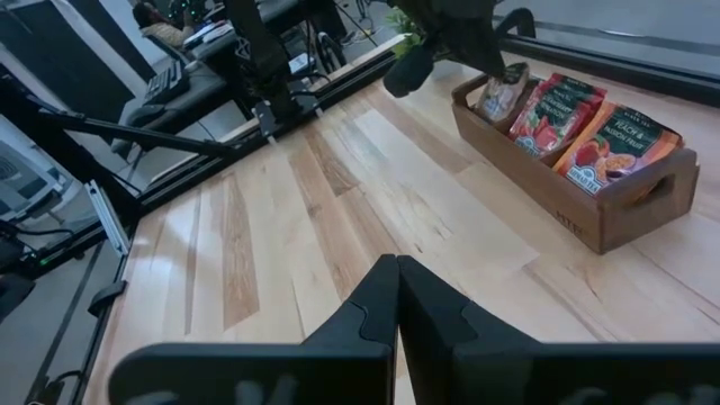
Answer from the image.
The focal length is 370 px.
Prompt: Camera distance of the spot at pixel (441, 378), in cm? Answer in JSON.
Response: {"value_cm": 6.5}

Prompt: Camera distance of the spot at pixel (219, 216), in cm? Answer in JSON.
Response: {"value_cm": 58.9}

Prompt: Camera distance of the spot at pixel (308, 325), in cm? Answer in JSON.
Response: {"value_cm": 35.5}

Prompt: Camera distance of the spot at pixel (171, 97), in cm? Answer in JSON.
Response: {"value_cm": 108.2}

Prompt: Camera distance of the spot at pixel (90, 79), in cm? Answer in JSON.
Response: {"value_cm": 295.1}

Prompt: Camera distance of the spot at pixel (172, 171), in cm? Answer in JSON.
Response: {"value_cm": 77.7}

